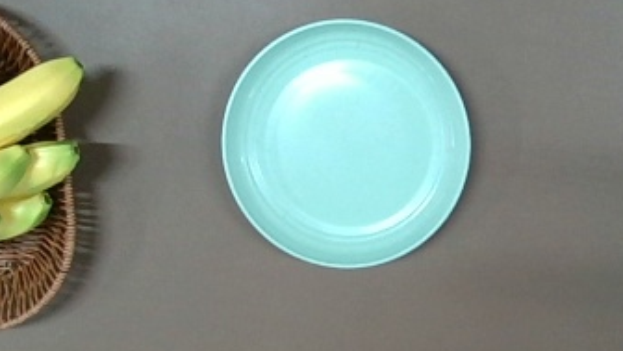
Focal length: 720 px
From this photo, how wide is the mint-green plate @ (347, 145)?
Options: 20 cm | 29 cm
-> 20 cm
